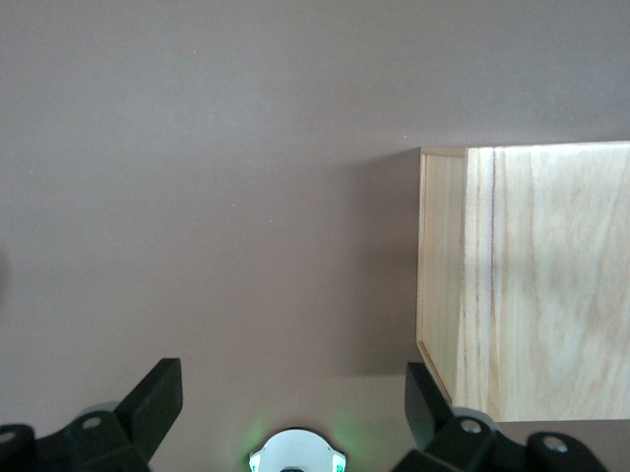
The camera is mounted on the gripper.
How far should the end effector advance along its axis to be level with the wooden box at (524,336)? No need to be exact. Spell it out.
Two hundred eighty-five millimetres.
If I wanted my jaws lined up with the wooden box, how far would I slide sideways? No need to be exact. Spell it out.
Two hundred fifty-seven millimetres to the right.
